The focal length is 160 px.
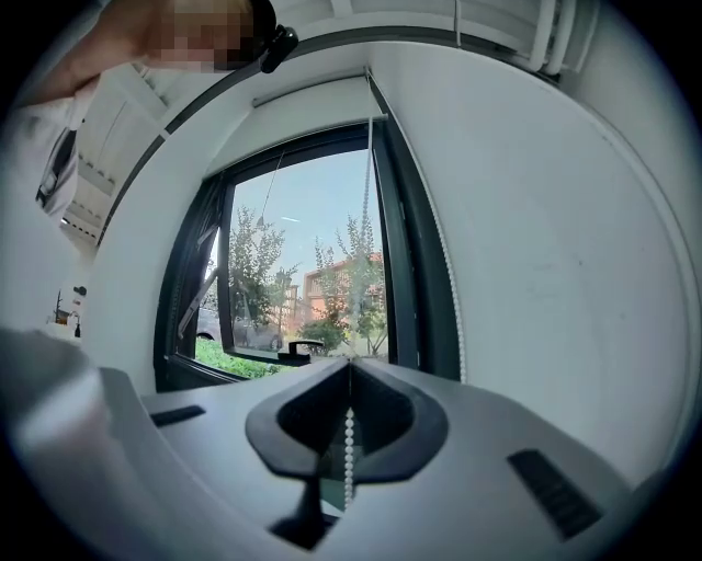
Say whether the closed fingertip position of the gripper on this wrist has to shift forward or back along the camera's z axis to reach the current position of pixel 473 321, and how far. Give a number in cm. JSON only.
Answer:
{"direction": "forward", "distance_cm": 5.5}

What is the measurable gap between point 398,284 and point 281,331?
0.451 m

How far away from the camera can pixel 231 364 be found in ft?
2.138

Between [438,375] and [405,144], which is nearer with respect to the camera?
[438,375]

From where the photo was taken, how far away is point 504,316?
0.109 metres

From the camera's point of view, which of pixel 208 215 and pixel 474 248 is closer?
pixel 474 248

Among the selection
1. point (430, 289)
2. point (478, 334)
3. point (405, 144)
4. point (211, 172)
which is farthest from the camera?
point (211, 172)

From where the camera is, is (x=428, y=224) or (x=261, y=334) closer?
(x=428, y=224)

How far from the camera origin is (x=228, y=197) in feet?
1.954

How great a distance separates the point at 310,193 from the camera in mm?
553

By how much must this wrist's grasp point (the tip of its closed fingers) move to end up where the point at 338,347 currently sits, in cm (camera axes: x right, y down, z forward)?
(-3.4, 16.6, 38.3)

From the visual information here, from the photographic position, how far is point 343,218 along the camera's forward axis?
1.707ft

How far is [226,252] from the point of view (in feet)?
1.923

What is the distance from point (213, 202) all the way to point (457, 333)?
2.869 feet

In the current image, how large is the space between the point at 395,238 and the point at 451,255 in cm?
11.0

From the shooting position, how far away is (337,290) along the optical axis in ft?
1.662

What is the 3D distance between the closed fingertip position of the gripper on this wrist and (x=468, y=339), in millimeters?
163

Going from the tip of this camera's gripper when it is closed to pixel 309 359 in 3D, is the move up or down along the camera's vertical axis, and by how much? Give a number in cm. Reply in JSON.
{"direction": "down", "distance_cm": 21.6}

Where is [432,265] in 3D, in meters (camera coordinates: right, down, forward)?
(0.121, -0.018, 0.232)

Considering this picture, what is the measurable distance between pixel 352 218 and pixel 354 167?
211mm

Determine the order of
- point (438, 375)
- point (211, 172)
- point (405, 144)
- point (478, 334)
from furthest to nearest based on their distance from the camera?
point (211, 172) > point (405, 144) > point (438, 375) > point (478, 334)

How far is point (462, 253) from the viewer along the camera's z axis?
0.595 ft

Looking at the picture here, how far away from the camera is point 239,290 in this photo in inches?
22.75

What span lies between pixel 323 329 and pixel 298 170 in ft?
1.986

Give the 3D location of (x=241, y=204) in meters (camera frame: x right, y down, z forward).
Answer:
(-0.481, -0.322, 0.613)

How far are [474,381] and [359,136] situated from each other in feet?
2.209

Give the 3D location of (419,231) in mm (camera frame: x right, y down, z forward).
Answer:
(112, -76, 256)
